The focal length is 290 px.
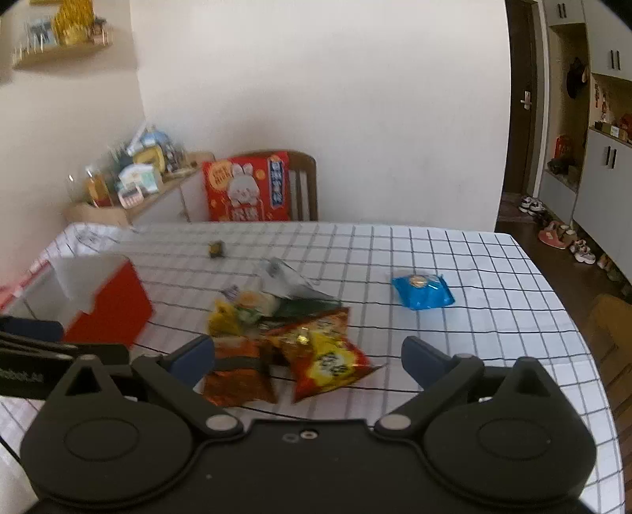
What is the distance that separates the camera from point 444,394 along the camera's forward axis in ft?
0.216

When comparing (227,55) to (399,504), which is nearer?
(399,504)

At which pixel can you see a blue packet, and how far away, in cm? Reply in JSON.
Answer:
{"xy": [422, 291], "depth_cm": 41.6}

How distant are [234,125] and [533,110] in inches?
105.22

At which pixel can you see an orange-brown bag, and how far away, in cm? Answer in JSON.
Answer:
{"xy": [237, 376], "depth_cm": 28.3}

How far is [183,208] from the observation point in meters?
1.010

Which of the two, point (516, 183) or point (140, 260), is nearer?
point (140, 260)

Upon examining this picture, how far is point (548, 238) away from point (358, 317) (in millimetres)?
2334

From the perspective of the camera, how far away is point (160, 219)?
0.884 m

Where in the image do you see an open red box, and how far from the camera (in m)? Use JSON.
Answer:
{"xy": [106, 308], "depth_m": 0.331}

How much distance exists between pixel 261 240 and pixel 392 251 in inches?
10.49

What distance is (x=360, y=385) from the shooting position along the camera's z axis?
33.3 cm

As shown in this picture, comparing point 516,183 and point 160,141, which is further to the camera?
point 516,183

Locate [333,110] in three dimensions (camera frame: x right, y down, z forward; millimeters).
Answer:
(83, -629, 1029)

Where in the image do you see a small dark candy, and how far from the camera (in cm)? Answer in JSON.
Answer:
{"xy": [216, 249], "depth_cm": 55.1}

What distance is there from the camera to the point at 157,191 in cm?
89.7

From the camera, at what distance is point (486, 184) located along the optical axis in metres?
1.119

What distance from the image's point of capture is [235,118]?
1088 mm

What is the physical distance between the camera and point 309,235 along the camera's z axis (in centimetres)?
60.9

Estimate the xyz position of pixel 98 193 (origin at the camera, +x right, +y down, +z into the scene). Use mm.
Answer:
(-670, -245, 721)

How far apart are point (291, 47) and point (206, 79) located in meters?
0.379
